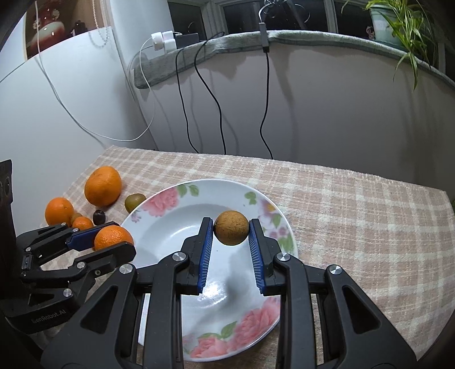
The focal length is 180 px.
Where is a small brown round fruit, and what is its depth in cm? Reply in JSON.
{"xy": [231, 231], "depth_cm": 10.9}
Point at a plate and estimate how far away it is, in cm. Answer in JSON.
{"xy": [170, 195], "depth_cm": 19.2}
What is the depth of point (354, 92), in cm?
25.6
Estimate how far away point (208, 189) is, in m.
0.190
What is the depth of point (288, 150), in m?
0.427
